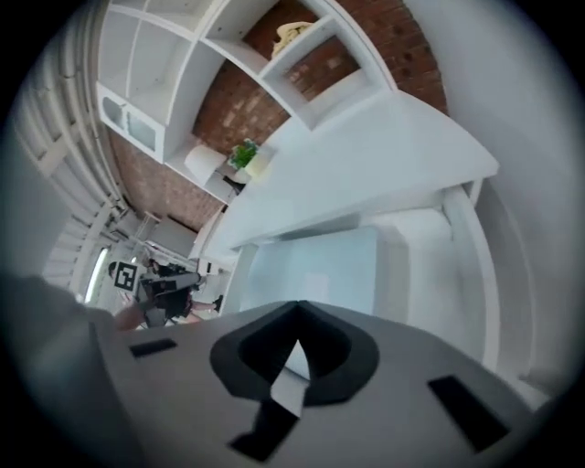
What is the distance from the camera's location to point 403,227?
183mm

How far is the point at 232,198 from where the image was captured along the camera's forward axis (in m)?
0.87

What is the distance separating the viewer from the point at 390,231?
195 millimetres

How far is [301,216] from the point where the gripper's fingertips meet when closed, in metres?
0.15

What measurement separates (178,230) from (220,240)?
235.4 cm

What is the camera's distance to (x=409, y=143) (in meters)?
0.14

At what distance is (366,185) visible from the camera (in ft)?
0.55

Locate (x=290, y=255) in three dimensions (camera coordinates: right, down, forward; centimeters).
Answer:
(-1.6, 5.0, 30.0)

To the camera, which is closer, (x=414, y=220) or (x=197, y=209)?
(x=414, y=220)

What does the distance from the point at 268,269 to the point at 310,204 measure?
0.20 m

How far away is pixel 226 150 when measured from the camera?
81.7 cm

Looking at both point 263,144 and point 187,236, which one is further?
point 187,236

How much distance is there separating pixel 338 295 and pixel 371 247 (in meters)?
0.08

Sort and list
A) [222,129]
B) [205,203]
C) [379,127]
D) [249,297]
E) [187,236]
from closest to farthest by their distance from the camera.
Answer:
1. [379,127]
2. [249,297]
3. [222,129]
4. [205,203]
5. [187,236]

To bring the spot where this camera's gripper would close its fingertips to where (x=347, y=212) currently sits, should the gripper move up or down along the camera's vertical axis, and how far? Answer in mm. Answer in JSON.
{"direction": "up", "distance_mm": 79}

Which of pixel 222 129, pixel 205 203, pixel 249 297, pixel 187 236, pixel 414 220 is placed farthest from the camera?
pixel 187 236

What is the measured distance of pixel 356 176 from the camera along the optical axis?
0.19 m

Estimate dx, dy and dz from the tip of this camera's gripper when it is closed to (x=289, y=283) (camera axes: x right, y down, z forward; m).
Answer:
(-0.009, 0.047, 0.154)

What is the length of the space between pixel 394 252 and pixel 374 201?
0.309 ft

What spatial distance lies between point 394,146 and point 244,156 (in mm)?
635

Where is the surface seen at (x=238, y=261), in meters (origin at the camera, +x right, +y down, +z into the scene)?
(-0.202, 0.099, 0.441)

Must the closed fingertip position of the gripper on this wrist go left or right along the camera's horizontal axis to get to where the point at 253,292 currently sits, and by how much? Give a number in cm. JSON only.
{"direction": "left", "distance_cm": 10.6}

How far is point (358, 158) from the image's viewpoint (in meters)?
0.20

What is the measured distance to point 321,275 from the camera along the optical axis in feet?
0.73

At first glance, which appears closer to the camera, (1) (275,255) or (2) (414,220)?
(2) (414,220)

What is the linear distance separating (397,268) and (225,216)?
2.776 feet

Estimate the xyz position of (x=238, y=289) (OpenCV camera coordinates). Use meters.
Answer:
(-0.193, 0.184, 0.408)
